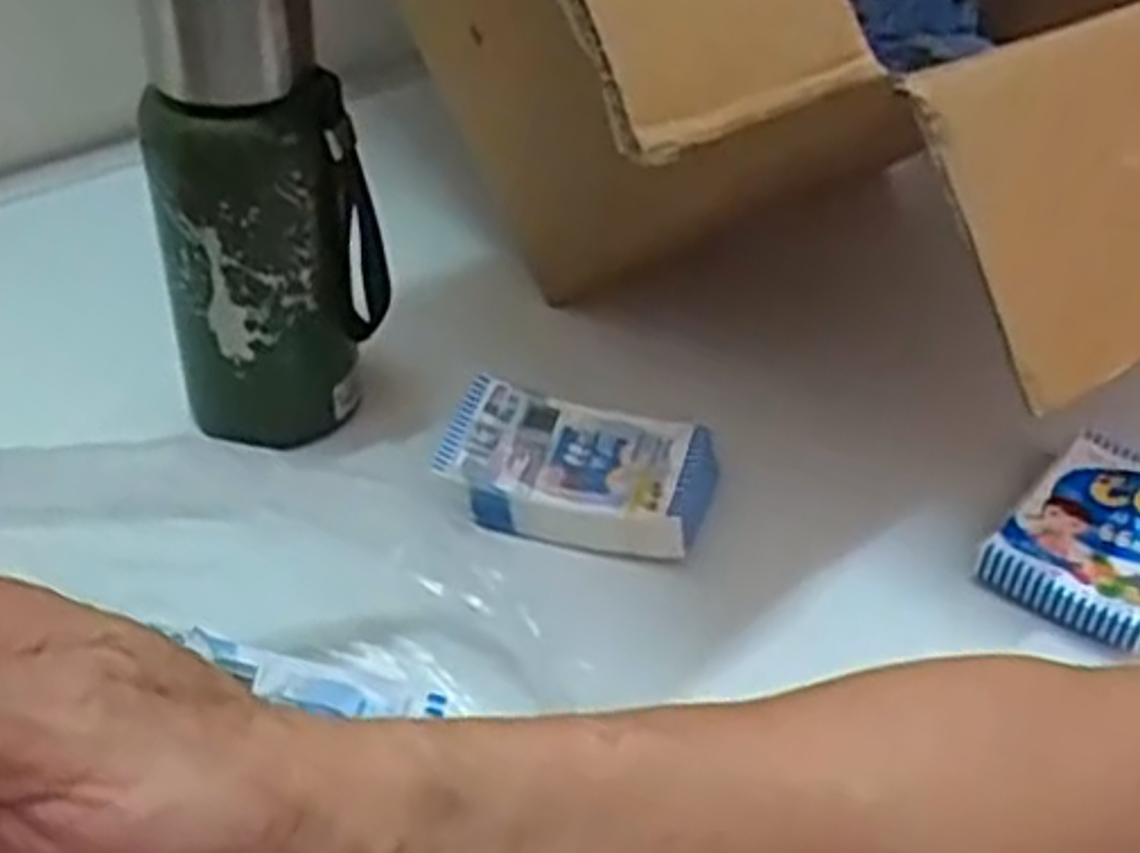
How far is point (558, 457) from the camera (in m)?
0.57
